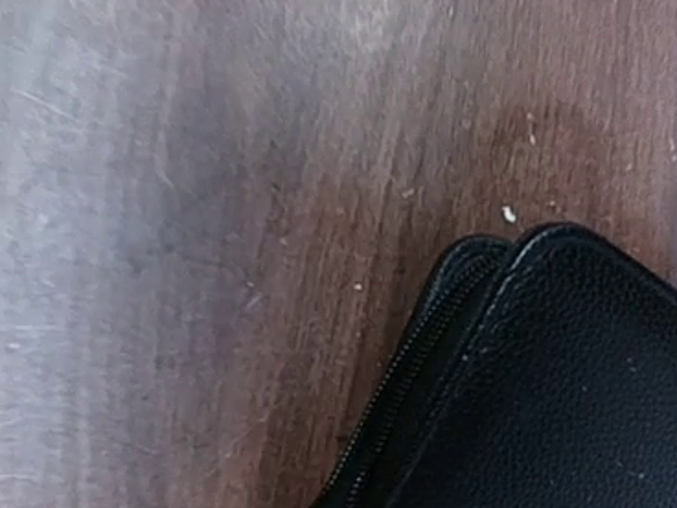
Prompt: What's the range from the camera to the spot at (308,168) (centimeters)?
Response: 15.8 cm

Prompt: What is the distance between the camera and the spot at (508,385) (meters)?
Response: 0.133 m

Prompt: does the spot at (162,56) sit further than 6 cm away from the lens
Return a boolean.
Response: true

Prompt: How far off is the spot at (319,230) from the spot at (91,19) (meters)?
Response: 0.083 m

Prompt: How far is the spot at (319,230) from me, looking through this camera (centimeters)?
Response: 15.8 cm

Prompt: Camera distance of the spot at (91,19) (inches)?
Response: 5.8 in

